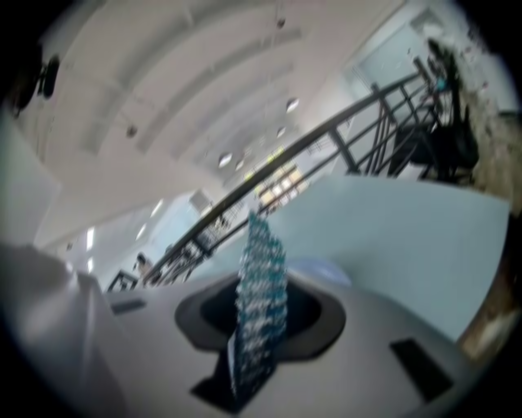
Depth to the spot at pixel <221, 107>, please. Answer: 3.09 m
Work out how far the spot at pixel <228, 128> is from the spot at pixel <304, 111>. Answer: 3.32 m
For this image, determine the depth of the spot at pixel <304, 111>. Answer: 4.40 m
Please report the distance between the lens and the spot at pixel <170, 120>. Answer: 2.30 m
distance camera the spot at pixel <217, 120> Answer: 3.52 m
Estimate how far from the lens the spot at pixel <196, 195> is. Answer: 5.28 m
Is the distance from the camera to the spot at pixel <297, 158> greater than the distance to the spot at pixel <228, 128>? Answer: Yep
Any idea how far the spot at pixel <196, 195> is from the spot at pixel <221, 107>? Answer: 3.82 m
